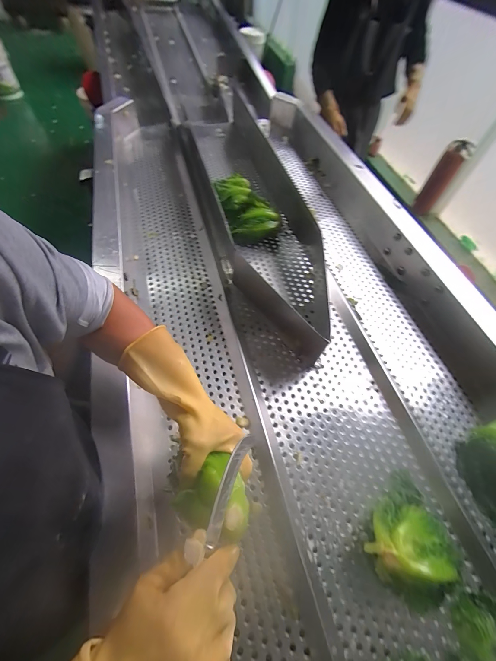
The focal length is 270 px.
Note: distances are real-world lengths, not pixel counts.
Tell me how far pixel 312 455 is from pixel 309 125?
1.164 meters

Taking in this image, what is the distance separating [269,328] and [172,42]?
6.904ft

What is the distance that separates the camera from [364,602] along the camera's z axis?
0.447 meters

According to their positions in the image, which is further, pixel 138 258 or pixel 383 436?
pixel 138 258

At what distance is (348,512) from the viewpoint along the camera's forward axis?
0.510 metres

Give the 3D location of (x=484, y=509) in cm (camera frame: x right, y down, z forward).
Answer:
(45.8, 34.5, 52.2)

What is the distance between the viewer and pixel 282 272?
0.816 m

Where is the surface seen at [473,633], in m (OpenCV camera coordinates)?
(0.363, 0.488, 0.435)

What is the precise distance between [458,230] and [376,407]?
158.0cm

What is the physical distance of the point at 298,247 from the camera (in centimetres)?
86.6

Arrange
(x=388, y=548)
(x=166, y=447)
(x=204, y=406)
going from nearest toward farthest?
1. (x=204, y=406)
2. (x=388, y=548)
3. (x=166, y=447)

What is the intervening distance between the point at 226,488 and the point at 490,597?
0.535m

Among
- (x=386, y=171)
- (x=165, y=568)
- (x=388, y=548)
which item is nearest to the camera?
(x=165, y=568)

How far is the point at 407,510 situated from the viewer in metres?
0.492

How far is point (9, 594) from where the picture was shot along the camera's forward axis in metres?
0.220

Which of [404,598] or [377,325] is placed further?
[377,325]

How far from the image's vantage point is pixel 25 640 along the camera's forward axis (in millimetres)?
260

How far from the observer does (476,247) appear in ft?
5.153

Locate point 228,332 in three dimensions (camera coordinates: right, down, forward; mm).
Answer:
(-49, 5, 691)

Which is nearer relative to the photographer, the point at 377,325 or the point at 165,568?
the point at 165,568

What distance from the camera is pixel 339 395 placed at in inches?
24.47

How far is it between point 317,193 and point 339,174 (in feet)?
0.324

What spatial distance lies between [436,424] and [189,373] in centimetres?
57.6
